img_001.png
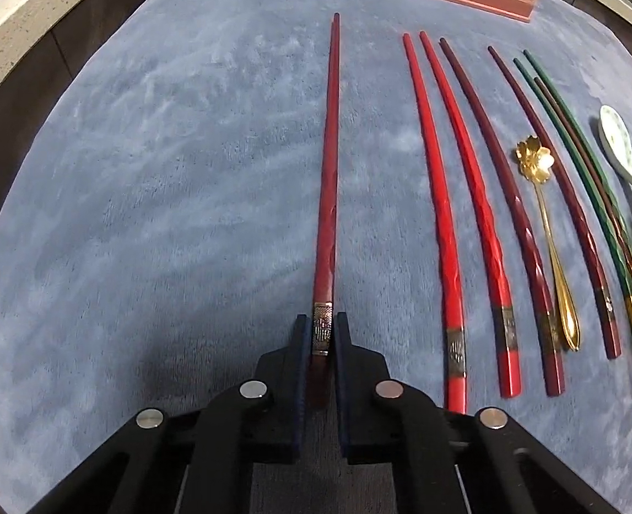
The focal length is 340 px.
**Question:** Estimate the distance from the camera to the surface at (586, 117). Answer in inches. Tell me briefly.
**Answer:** It's 7.6 inches away.

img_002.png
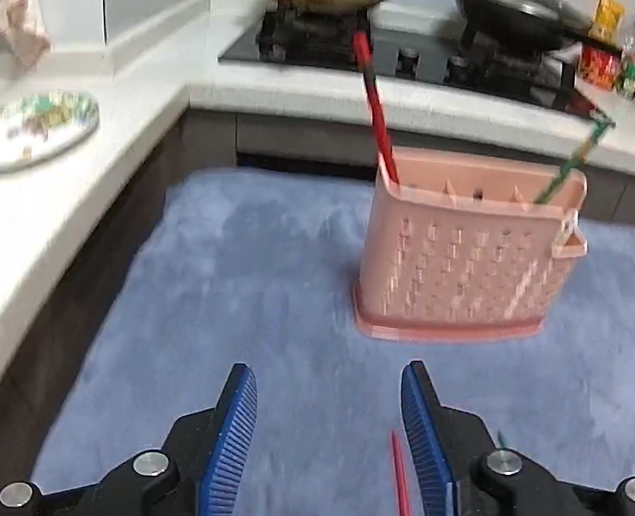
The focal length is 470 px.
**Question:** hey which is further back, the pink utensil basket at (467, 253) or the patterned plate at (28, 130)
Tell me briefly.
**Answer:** The farther one is the patterned plate.

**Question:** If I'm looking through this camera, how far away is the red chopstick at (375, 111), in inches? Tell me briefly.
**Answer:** The camera is 12.9 inches from the red chopstick at (375, 111).

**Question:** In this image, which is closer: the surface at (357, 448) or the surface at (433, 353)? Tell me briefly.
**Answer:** The surface at (357, 448) is the nearer one.

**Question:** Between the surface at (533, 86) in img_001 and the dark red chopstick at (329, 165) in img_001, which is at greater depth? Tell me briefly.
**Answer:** Probably the surface at (533, 86) in img_001.

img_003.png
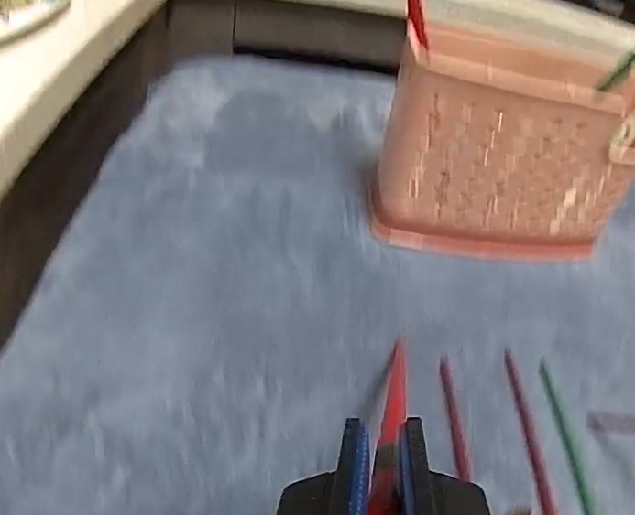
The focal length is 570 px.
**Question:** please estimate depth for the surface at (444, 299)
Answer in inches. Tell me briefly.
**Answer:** Roughly 14.6 inches from the viewpoint.

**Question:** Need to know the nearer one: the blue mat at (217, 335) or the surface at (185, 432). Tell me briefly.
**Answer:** The closer one is the surface at (185, 432).

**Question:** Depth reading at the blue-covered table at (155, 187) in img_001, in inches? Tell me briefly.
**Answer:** I'd say 5.6 inches.

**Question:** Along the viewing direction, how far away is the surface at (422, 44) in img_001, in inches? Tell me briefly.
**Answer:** The depth is 7.8 inches.

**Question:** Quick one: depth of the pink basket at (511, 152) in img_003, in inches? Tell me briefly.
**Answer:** Depth: 13.4 inches.

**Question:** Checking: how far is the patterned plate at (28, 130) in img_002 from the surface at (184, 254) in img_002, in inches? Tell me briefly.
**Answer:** About 11.3 inches, straight-line.

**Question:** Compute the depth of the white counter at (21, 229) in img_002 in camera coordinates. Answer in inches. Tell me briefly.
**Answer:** I'd estimate 14.5 inches.

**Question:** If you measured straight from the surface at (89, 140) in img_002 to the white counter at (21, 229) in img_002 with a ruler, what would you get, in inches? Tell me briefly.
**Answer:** Around 7.1 inches.

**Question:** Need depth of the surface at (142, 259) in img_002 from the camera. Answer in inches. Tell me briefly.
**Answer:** Maybe 17.6 inches.

